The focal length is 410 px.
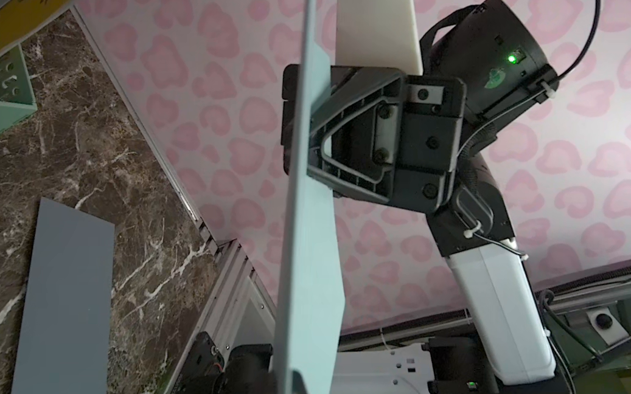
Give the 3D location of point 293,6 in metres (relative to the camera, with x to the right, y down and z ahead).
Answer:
(-0.038, -0.285, 0.629)

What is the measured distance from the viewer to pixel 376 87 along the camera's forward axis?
0.204 m

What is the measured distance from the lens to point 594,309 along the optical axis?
30.03 inches

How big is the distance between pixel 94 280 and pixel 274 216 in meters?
0.381

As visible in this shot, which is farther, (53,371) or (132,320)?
(132,320)

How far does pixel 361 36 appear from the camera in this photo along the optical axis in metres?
0.219

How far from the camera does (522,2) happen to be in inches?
23.63

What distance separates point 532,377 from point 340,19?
375 mm

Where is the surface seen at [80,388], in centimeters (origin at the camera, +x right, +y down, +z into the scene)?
(-25.2, 19.0, 43.1)

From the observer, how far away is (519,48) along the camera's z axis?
27.9 cm

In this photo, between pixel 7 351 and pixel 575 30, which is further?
pixel 575 30

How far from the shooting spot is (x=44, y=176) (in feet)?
1.503

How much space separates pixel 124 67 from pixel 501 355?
2.268 ft

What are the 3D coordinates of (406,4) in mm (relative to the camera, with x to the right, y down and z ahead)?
(45, -92, 205)

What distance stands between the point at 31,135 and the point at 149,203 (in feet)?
0.646

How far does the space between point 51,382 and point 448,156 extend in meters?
0.428

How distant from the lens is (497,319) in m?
0.387

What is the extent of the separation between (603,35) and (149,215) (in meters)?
0.709

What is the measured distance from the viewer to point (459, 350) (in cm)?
47.9

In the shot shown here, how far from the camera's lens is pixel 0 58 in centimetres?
37.6

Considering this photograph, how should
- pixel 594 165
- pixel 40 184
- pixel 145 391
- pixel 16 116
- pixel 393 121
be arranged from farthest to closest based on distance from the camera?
pixel 594 165 > pixel 145 391 > pixel 40 184 > pixel 16 116 > pixel 393 121

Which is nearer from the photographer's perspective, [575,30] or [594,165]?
[575,30]

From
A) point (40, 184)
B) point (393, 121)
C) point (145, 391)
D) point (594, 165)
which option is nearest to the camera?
point (393, 121)
